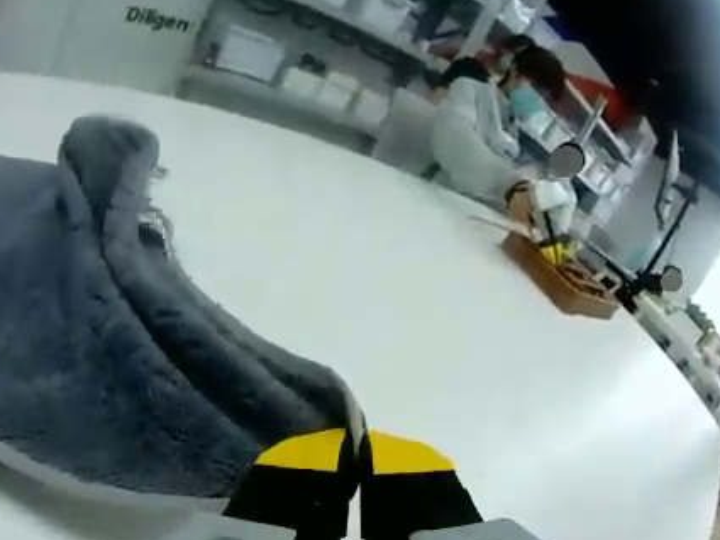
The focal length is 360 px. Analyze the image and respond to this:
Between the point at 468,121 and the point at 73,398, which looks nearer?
the point at 73,398

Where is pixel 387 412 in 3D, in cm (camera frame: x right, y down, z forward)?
(2.1, 10.8, 25.6)

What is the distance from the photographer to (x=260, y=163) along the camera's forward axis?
22.48 inches

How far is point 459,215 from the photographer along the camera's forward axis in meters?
0.911

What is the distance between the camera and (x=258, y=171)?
53.6 cm

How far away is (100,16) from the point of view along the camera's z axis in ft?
4.575

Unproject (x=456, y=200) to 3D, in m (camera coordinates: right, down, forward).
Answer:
(0.300, -0.214, 1.068)

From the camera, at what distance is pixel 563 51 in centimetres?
275.8

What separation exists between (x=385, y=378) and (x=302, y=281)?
12.6 centimetres

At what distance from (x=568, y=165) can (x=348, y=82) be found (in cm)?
145.2

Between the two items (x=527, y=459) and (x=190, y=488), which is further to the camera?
(x=527, y=459)

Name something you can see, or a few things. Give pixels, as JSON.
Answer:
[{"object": "grey towel", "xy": [38, 337]}]

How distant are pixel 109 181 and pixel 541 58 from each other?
1.335 m

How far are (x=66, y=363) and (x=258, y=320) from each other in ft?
0.516

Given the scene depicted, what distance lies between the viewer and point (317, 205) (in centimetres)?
52.7

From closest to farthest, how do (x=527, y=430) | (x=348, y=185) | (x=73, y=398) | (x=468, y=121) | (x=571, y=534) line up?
(x=73, y=398) → (x=571, y=534) → (x=527, y=430) → (x=348, y=185) → (x=468, y=121)

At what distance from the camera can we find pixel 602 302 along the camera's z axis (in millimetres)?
737

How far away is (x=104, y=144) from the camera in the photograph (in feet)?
0.751
